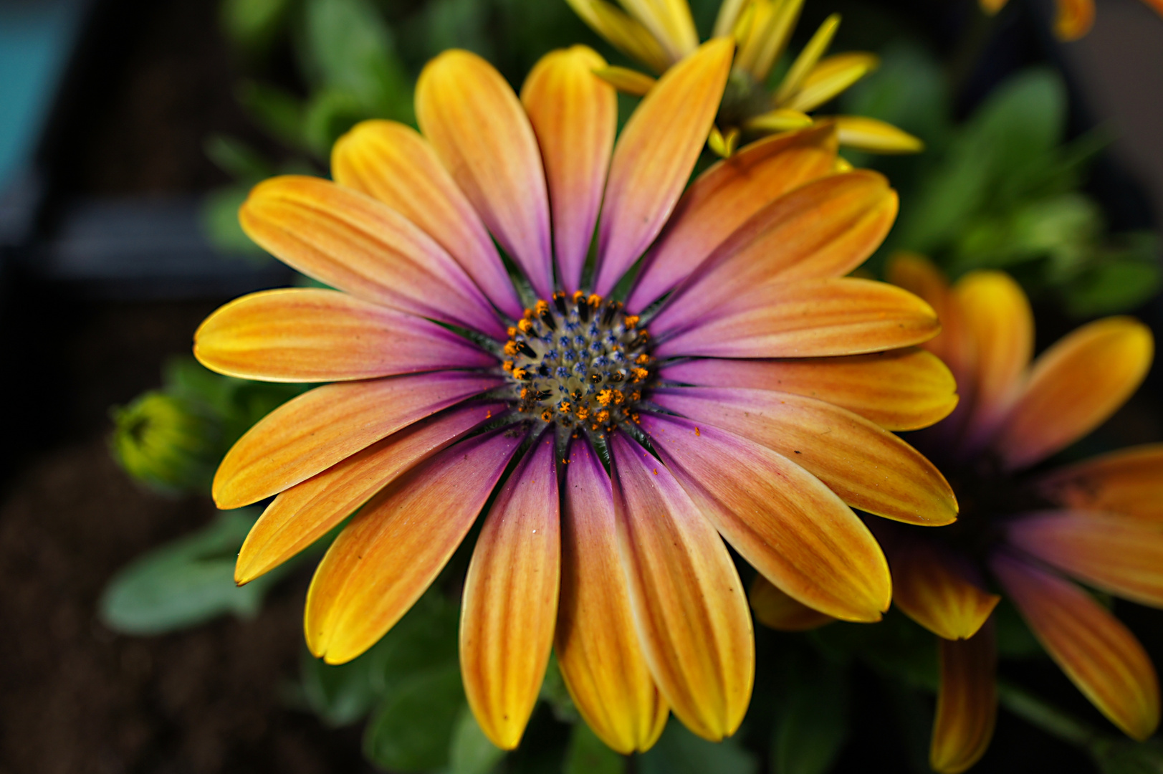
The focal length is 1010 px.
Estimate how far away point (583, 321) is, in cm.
10.3
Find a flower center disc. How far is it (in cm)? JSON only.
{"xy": [578, 362], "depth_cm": 10.0}
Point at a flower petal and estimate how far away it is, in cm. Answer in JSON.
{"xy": [511, 600], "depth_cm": 7.8}
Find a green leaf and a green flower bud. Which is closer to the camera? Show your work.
Green leaf: at (185, 581), depth: about 12.8 cm
Green flower bud: at (166, 442), depth: about 10.2 cm
Comparison: 10.2 < 12.8
Answer: green flower bud
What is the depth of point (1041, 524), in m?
0.11
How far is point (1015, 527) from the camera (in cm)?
10.8
